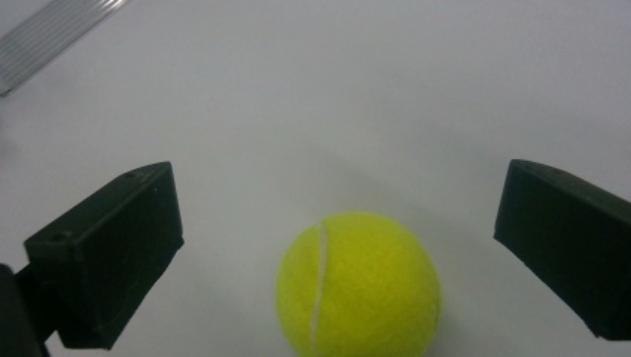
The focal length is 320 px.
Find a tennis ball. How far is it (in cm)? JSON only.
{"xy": [357, 286], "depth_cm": 10.6}
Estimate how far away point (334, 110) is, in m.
0.219
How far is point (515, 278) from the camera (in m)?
0.153
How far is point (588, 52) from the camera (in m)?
0.197
